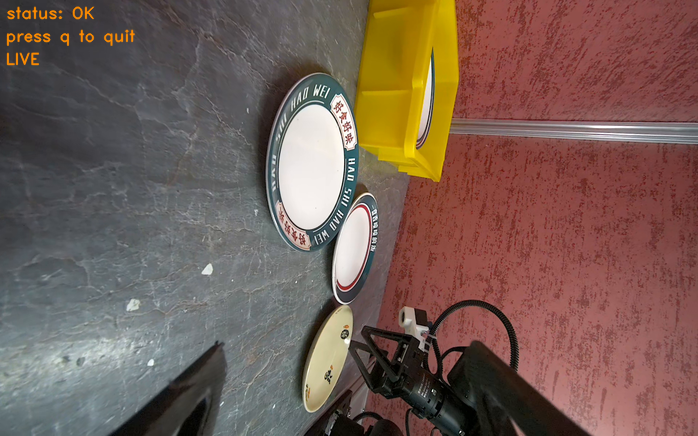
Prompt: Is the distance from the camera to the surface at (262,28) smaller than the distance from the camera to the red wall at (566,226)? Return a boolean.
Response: True

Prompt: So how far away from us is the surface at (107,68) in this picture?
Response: Around 4.8 inches

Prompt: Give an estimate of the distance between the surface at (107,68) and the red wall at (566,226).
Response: Around 34.8 inches

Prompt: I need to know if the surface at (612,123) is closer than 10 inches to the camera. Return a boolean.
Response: False

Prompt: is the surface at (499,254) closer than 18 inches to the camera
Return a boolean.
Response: False

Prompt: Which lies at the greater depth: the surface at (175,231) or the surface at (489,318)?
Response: The surface at (489,318)

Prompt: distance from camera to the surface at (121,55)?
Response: Around 4.9 inches

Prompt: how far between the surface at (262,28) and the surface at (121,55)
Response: Around 4.2 inches

